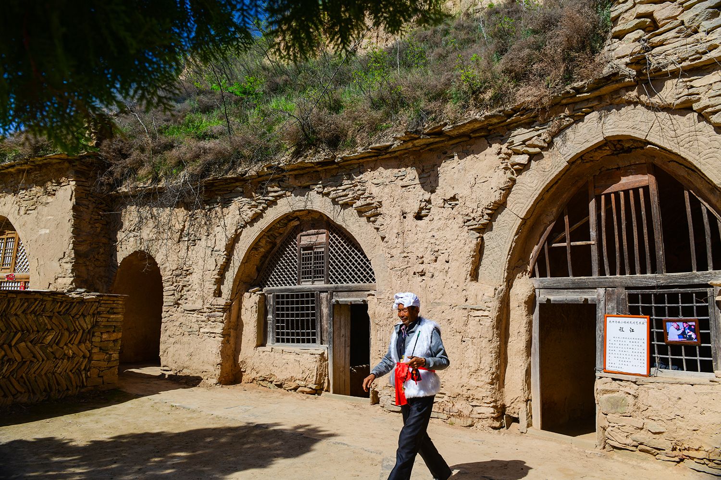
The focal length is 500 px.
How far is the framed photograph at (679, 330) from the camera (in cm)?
526.6
